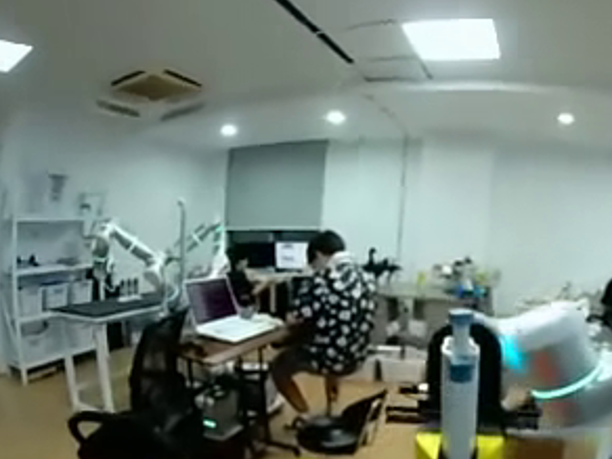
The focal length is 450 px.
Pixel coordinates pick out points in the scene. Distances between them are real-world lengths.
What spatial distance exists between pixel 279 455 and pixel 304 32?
8.848 feet

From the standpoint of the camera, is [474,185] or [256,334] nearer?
[256,334]

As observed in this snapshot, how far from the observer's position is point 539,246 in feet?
14.593

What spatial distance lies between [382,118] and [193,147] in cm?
287.5

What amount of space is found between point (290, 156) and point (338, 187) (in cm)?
85.4

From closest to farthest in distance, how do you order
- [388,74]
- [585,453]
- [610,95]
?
[585,453]
[610,95]
[388,74]

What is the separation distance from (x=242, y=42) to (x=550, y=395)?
3222mm

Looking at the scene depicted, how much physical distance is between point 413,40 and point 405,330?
7.988ft

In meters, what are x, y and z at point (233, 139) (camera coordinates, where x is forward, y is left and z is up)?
(5.915, 1.029, 1.209)

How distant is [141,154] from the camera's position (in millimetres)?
5277

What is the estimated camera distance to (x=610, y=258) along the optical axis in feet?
13.403

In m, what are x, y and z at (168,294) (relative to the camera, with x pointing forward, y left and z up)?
(2.729, 0.891, -0.361)

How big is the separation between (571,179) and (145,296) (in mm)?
4464

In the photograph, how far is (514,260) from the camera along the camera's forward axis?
4.555 m

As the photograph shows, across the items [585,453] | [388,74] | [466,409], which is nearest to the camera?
[466,409]

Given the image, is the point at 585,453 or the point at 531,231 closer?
the point at 585,453

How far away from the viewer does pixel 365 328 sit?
88.44 inches

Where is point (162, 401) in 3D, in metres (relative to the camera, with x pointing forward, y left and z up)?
(1.563, 0.590, -0.599)

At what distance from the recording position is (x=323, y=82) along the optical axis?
13.032 feet

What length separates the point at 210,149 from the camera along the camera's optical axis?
6.507 m

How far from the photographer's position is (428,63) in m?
3.338

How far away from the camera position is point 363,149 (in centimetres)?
544.4

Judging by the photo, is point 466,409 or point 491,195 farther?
point 491,195
